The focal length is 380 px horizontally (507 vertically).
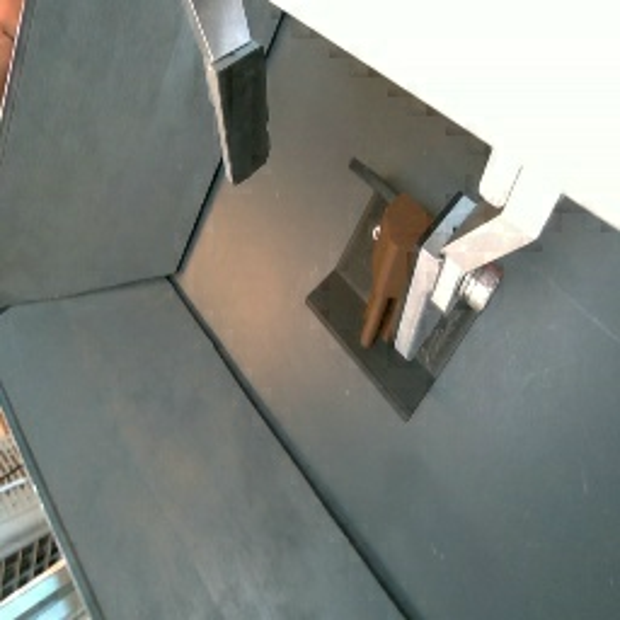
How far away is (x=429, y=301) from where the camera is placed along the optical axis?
0.403ft

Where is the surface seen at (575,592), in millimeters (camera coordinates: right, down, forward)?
(208, 162, 286)

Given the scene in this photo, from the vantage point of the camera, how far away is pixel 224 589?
0.35 m

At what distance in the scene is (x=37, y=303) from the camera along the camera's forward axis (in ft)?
1.53

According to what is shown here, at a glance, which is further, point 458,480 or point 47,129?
point 47,129

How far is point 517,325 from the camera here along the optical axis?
0.30 metres

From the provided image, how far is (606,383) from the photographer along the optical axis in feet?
0.89

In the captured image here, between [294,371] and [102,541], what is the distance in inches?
8.81

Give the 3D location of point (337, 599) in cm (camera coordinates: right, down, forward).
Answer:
(3.2, 20.1, 34.8)

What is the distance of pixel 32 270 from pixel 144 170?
0.559 ft

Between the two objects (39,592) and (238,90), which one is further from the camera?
(39,592)

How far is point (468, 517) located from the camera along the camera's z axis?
0.32m

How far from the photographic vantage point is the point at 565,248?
279 millimetres

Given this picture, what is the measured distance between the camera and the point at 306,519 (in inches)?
14.72

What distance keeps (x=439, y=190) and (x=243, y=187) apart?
0.21m

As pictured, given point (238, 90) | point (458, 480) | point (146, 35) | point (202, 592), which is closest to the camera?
point (238, 90)

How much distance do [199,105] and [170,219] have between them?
10.5cm

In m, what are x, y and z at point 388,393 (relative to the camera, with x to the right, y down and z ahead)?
(0.071, 0.052, 0.314)

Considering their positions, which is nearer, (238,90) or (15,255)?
(238,90)

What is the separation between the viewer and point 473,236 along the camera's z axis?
0.339ft

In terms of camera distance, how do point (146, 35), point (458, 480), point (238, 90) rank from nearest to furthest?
point (238, 90)
point (458, 480)
point (146, 35)

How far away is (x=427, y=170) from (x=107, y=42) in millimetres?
324

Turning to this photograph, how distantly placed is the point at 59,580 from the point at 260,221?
35.0 cm
